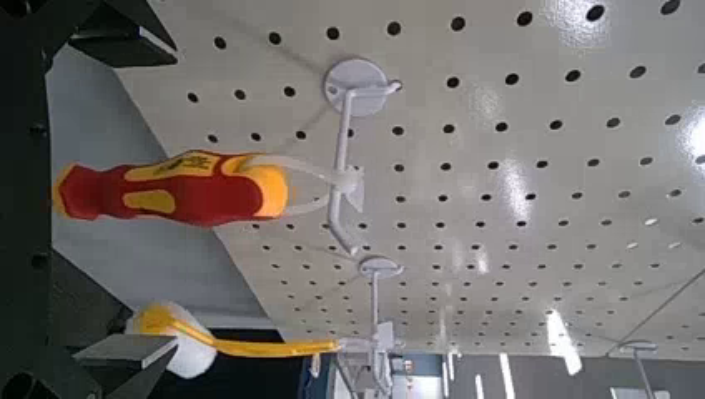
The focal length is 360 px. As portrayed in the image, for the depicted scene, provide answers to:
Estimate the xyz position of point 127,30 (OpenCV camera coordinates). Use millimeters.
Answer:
(-67, -51, 105)

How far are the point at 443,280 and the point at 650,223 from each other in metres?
0.159

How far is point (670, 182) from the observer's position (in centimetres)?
22.1

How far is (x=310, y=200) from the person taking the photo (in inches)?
10.26

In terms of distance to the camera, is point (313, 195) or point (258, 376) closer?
point (313, 195)

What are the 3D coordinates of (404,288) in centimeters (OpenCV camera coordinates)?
(4.8, 8.1, 34.3)

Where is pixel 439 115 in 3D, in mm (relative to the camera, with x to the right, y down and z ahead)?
(47, -49, 200)

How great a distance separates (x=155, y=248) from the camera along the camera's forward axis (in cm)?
39.8

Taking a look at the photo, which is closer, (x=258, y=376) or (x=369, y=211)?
(x=369, y=211)

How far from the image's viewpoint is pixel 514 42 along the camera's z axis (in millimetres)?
167

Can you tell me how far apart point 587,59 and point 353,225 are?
17.7 centimetres

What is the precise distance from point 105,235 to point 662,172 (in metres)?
0.492

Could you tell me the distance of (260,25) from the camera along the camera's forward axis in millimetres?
171

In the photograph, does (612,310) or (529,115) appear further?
(612,310)

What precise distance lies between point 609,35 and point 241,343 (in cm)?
29.6

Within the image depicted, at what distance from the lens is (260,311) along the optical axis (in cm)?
49.6

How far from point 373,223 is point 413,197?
0.041m

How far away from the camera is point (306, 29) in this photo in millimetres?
171

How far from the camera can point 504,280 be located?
320 millimetres

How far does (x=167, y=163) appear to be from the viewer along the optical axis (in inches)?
5.70

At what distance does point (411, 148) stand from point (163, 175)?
0.135 meters

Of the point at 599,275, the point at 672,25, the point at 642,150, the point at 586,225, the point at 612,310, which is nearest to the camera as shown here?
the point at 672,25

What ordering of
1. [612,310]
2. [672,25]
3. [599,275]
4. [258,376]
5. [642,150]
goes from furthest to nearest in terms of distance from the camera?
[258,376]
[612,310]
[599,275]
[642,150]
[672,25]
